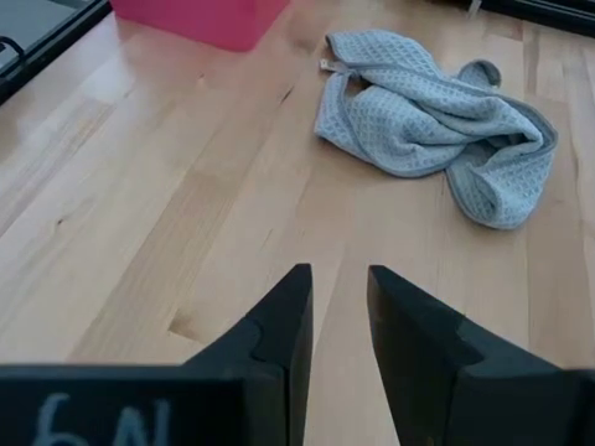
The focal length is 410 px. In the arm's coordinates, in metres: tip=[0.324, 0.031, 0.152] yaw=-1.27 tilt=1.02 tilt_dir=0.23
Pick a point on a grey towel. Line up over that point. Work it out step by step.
Grey towel: at (428, 123)
Going straight down, the gripper lands at: (280, 422)
Offset right in the picture ≈ 0.121 m
Offset up in the picture ≈ 0.238 m
Picture right, in the arm's axes = (cos(yaw), sin(yaw)) = (cos(-1.27), sin(-1.27)) = (0.296, -0.955)
Picture up, in the arm's axes = (-sin(yaw), cos(yaw)) = (0.955, 0.296)
Move = offset right × picture right + offset up × picture up = 0.121 × (0.296, -0.955) + 0.238 × (0.955, 0.296) = (0.263, -0.045) m
Goal = tip + move = (0.324, 0.031) + (0.263, -0.045) = (0.587, -0.014) m
Length of the move = √(0.263² + (-0.045)²) = 0.267 m
Lined up already (within 0.02 m)? 0.267 ≥ 0.02, so no
